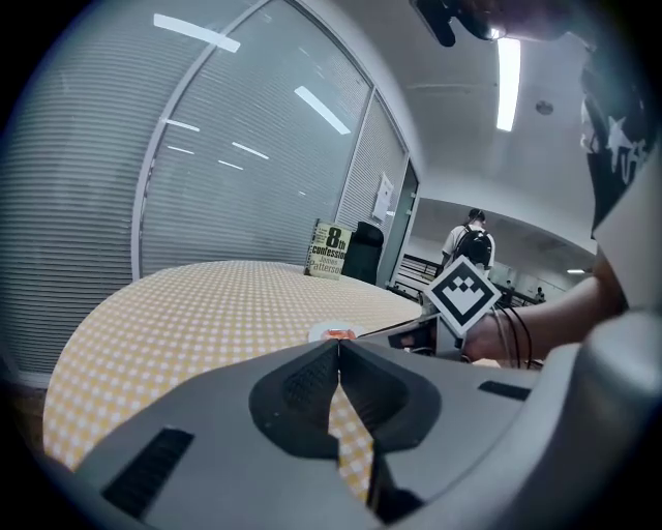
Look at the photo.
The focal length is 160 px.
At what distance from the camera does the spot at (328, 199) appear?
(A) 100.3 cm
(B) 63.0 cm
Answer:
(A)
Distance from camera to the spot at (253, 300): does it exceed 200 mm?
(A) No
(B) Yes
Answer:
(B)
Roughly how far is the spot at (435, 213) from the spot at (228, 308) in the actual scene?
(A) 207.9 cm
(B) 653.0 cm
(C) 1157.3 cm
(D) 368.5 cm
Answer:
(D)
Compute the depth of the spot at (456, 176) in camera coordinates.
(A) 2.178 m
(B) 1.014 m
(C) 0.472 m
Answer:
(A)
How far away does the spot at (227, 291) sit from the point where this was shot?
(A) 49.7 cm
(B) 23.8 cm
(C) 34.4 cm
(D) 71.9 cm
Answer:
(C)
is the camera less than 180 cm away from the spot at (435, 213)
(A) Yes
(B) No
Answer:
(B)
